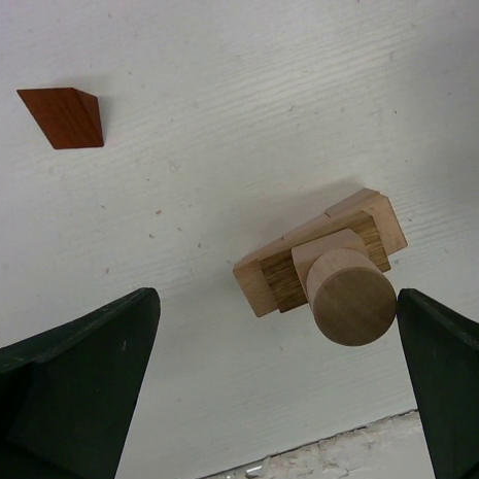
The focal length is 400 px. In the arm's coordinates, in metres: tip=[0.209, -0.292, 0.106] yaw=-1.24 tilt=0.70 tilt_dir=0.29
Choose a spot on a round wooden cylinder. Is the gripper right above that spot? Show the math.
Round wooden cylinder: pixel (351, 301)
Spot straight below the gripper: (274, 285)
Gap right in the image ≈ 0.026 m
Gap up in the image ≈ 0.010 m (as if seen from straight overhead; perspective puts the point's pixel below the landing spot)
Image right, in the arm's axes = (cos(yaw), sin(yaw)) = (cos(-1.24), sin(-1.24)) = (0.325, -0.946)
Image up, in the arm's axes = (-sin(yaw), cos(yaw)) = (0.946, 0.325)
Move = gap right × image right + gap up × image up = 0.026 × (0.325, -0.946) + 0.010 × (0.946, 0.325) = (0.018, -0.021) m
New position = tip + move = (0.209, -0.292) + (0.018, -0.021) = (0.227, -0.313) m
Distance to move = √(0.018² + (-0.021)²) = 0.028 m
Lined up (within 0.02 m)? 0.028 ≥ 0.02, so no
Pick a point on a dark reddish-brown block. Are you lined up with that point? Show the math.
Dark reddish-brown block: pixel (61, 116)
Spot straight below the gripper: (274, 285)
Gap right in the image ≈ -0.116 m
Gap up in the image ≈ 0.085 m
Image right, in the arm's axes = (cos(yaw), sin(yaw)) = (cos(-1.24), sin(-1.24)) = (0.325, -0.946)
Image up, in the arm's axes = (-sin(yaw), cos(yaw)) = (0.946, 0.325)
Move = gap right × image right + gap up × image up = -0.116 × (0.325, -0.946) + 0.085 × (0.946, 0.325) = (0.043, 0.137) m
New position = tip + move = (0.209, -0.292) + (0.043, 0.137) = (0.252, -0.155) m
Distance to move = √(0.043² + 0.137²) = 0.144 m
Lined up (within 0.02 m)? 0.144 ≥ 0.02, so no
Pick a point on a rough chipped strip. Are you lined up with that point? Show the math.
Rough chipped strip: pixel (372, 458)
Spot straight below the gripper: (274, 285)
Gap right in the image ≈ 0.070 m
Gap up in the image ≈ -0.142 m
Image right, in the arm's axes = (cos(yaw), sin(yaw)) = (cos(-1.24), sin(-1.24)) = (0.325, -0.946)
Image up, in the arm's axes = (-sin(yaw), cos(yaw)) = (0.946, 0.325)
Move = gap right × image right + gap up × image up = 0.070 × (0.325, -0.946) + (-0.142) × (0.946, 0.325) = (-0.112, -0.112) m
New position = tip + move = (0.209, -0.292) + (-0.112, -0.112) = (0.097, -0.404) m
Distance to move = √((-0.112)² + (-0.112)²) = 0.158 m
Lined up (within 0.02 m)? 0.158 ≥ 0.02, so no
